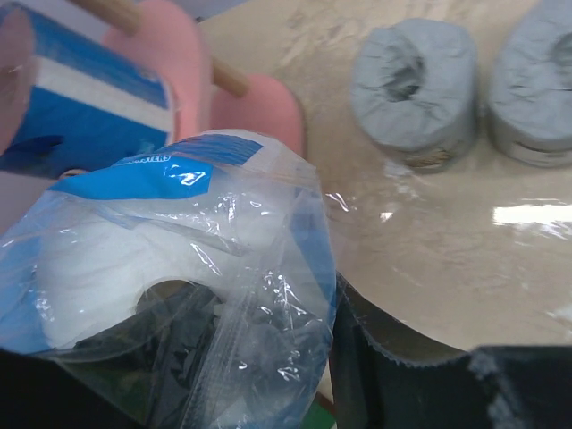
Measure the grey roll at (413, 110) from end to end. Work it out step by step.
Actual size ≈ 13.0 cm
Edges: (413, 19), (413, 169)
Apparent size = 169 - 19 = 150 px
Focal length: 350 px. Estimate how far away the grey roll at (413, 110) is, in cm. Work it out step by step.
Depth = focal length × actual size / apparent size = 350 × 13.0 / 150 = 30.3 cm
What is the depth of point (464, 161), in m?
0.36
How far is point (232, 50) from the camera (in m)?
0.53
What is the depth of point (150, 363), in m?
0.07
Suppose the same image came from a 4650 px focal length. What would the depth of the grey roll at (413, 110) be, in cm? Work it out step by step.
Depth = focal length × actual size / apparent size = 4650 × 13.0 / 150 = 403.0 cm
